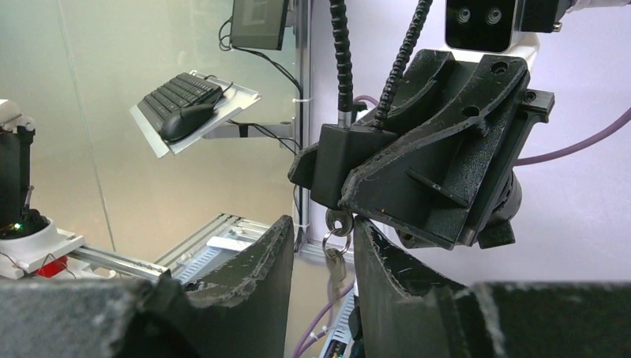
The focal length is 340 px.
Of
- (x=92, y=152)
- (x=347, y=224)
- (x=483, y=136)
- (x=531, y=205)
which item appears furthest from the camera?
(x=92, y=152)

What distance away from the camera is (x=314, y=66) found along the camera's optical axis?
0.750m

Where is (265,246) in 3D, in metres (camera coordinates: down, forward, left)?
(0.021, 0.104, 0.015)

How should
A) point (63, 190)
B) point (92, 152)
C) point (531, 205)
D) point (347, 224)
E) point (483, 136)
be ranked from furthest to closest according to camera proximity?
point (63, 190) → point (92, 152) → point (531, 205) → point (483, 136) → point (347, 224)

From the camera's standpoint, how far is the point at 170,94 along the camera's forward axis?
0.756 m

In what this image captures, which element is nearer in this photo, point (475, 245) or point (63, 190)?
point (475, 245)

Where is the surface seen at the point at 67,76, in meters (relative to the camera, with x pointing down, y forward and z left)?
(-0.357, 1.191, 0.861)

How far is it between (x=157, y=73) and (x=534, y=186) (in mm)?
1035

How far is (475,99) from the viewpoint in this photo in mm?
159

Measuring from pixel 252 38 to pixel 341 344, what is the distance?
61.1cm

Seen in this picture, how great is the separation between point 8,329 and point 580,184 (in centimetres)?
81.0

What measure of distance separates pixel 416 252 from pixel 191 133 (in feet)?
1.895

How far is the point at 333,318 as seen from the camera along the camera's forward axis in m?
0.653

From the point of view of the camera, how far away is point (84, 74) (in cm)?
115.7

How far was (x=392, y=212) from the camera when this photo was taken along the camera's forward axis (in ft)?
0.467

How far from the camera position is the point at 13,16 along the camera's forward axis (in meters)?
1.208

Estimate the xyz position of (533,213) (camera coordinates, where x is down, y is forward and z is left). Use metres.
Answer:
(0.072, 0.687, -0.452)

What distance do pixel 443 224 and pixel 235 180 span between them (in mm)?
926

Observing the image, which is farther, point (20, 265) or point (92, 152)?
point (92, 152)

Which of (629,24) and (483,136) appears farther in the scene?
(629,24)

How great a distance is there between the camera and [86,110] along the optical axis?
3.990 feet

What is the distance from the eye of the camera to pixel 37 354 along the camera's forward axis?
0.031m

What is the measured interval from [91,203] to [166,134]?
104.7cm
